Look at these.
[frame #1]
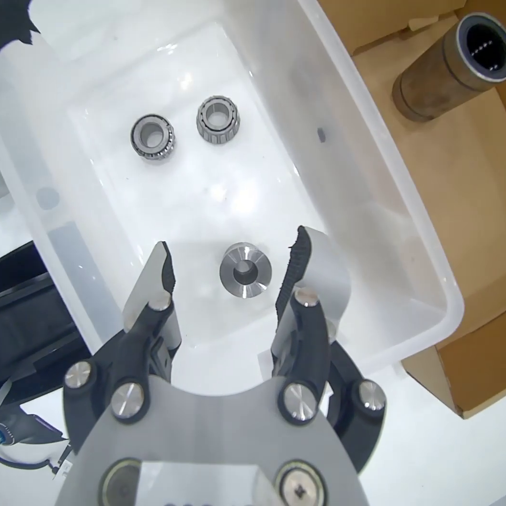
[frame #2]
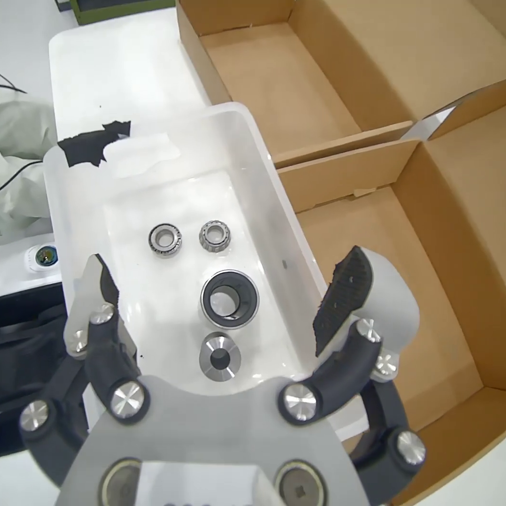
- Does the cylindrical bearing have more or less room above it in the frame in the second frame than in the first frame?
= more
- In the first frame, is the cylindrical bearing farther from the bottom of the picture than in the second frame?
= yes
